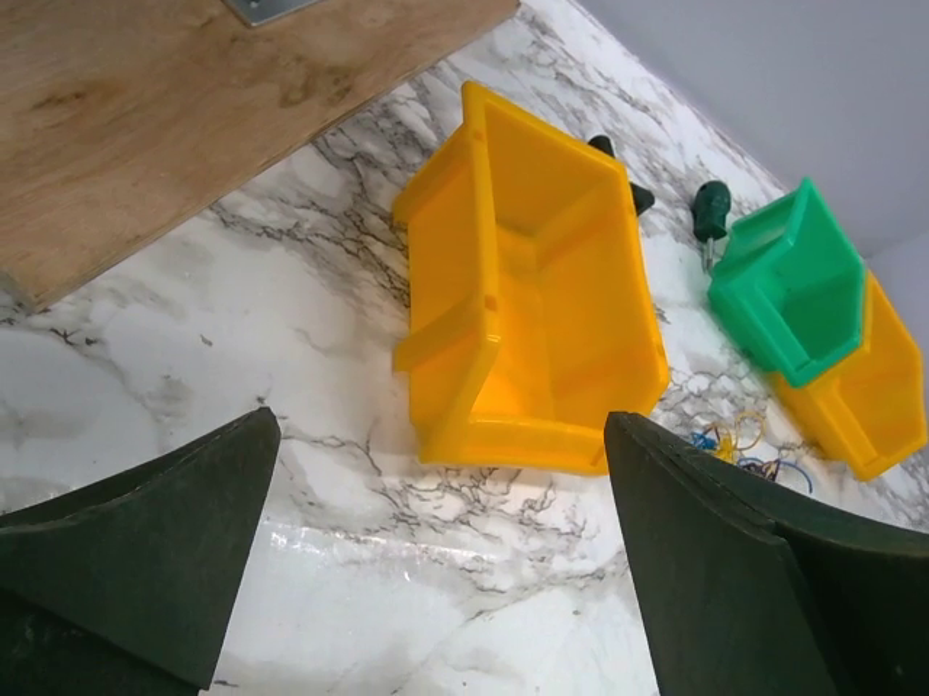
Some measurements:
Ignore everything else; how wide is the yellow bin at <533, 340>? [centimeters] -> roughly 12.7 cm
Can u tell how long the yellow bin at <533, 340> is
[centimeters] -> roughly 18.2 cm
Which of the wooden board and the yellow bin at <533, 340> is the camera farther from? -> the yellow bin
